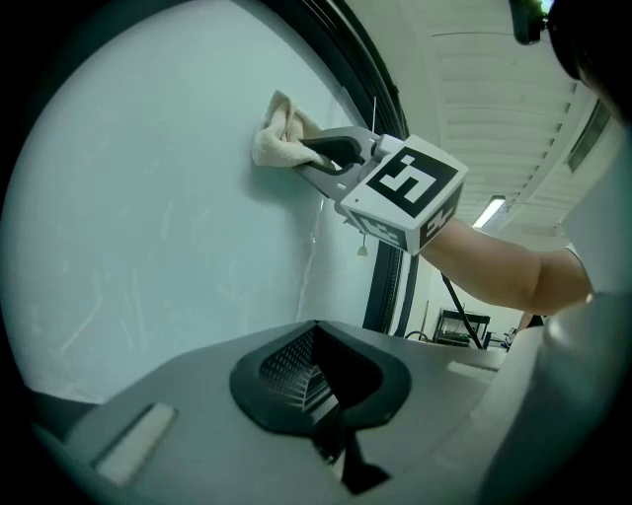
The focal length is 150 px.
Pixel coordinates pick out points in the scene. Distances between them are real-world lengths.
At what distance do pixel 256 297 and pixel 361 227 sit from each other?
16.0 cm

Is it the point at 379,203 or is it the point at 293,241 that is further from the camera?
the point at 293,241

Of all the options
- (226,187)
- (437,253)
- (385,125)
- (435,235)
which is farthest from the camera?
(385,125)

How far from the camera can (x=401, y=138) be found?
466 mm

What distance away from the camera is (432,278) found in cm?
249.0

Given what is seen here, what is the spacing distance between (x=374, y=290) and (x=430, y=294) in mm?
2874

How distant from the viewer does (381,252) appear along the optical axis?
1.823ft

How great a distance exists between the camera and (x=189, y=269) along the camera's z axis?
12.4 cm

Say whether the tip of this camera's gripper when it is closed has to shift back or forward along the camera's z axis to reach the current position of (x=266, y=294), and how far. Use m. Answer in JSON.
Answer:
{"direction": "forward", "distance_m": 0.089}

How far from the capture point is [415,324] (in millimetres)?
2283

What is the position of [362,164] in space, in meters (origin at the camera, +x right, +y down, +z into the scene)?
(0.051, -0.095, 0.147)

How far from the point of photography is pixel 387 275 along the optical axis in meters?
0.53

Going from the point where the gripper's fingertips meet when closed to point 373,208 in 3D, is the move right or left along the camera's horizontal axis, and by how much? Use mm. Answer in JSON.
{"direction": "right", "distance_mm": 35}

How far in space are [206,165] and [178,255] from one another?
0.325 ft

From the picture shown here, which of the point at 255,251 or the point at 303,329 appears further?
the point at 255,251

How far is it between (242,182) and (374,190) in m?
0.15

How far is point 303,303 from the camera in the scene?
261 millimetres

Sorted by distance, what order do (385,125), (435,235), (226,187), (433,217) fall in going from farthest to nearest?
1. (385,125)
2. (226,187)
3. (435,235)
4. (433,217)

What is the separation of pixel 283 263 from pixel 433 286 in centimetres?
331.8

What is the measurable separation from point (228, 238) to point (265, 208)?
0.06 m

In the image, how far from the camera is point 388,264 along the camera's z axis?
0.53 meters

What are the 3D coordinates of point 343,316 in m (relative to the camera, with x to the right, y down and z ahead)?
(0.075, 0.184, 0.391)

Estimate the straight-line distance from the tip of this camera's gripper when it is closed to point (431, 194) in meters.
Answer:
0.12

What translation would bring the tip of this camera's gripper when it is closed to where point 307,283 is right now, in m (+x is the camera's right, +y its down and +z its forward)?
(-0.024, 0.007, 0.156)

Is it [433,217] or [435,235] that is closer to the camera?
[433,217]

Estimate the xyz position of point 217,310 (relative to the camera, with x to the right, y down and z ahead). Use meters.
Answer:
(-0.114, 0.070, 0.147)

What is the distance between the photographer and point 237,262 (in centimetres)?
16.5
